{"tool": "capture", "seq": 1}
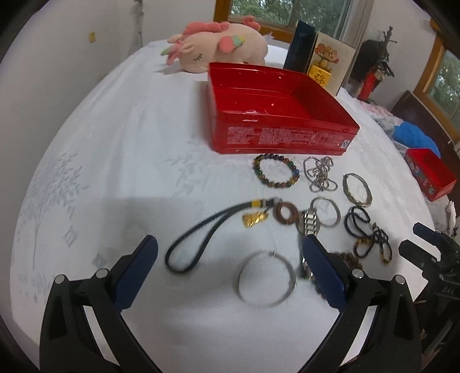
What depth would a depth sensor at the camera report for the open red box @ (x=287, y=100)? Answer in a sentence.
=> In camera coordinates, the open red box @ (x=287, y=100) has a depth of 372mm.
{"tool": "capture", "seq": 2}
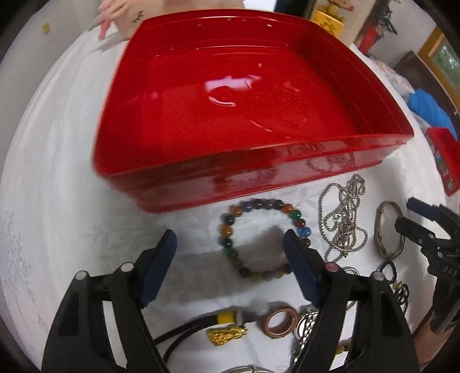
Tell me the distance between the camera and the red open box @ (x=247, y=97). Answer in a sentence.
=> The estimated depth of the red open box @ (x=247, y=97) from the camera is 164mm.
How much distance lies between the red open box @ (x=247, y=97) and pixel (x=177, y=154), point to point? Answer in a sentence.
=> The red open box @ (x=247, y=97) and pixel (x=177, y=154) sit about 93mm from each other.
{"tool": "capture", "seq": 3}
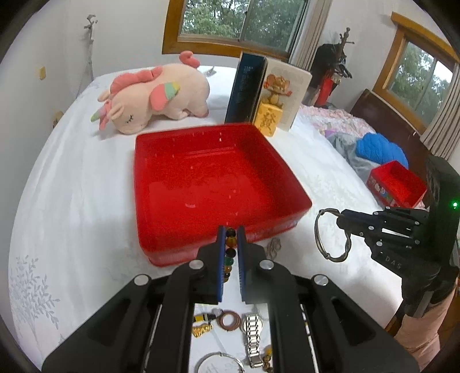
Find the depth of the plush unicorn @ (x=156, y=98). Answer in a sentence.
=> The camera is separated from the plush unicorn @ (x=156, y=98) by 325mm.
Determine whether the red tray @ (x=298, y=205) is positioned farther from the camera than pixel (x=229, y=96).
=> No.
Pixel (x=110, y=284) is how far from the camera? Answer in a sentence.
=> The distance from the camera to pixel (x=110, y=284) is 182mm.
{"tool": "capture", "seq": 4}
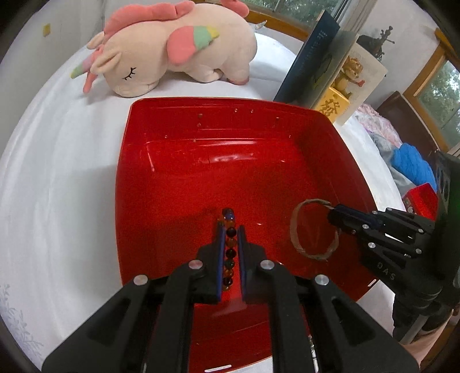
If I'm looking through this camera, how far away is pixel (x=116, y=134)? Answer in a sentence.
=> In camera coordinates, pixel (x=116, y=134) has a depth of 191mm.
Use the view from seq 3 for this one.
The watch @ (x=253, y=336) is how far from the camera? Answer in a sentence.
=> Looking through the camera, the watch @ (x=253, y=336) is about 172mm away.
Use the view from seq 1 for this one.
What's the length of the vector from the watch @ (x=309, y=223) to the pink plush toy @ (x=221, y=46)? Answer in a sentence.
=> The Euclidean distance from the watch @ (x=309, y=223) to the pink plush toy @ (x=221, y=46) measures 443mm.
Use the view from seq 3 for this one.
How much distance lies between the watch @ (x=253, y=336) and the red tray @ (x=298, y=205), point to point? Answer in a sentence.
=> The straight-line distance between the watch @ (x=253, y=336) and the red tray @ (x=298, y=205) is 217mm.
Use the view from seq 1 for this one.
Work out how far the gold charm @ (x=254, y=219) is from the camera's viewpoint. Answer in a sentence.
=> The gold charm @ (x=254, y=219) lies at roughly 196mm from the camera.
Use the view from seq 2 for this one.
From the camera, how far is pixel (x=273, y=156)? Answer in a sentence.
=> From the look of it, pixel (x=273, y=156) is 76mm from the camera.
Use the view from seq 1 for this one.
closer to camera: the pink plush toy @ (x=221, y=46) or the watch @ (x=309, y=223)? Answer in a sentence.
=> Looking at the pink plush toy @ (x=221, y=46) and the watch @ (x=309, y=223), what sits nearer the lens is the watch.
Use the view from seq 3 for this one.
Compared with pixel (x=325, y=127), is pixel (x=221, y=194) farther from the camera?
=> No.
